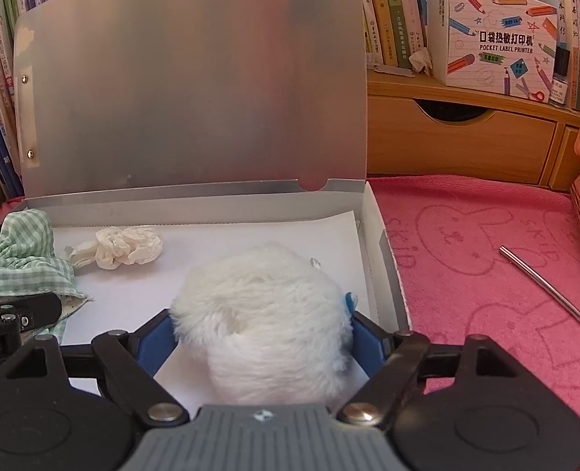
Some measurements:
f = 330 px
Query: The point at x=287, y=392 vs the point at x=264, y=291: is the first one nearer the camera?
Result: Yes
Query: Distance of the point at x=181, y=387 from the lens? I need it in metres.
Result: 0.146 m.
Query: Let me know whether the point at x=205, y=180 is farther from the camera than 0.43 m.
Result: No
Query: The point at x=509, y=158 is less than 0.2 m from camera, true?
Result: No
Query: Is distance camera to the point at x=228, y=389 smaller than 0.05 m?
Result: No
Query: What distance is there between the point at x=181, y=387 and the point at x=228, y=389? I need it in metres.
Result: About 0.055 m.
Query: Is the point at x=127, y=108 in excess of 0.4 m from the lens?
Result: No
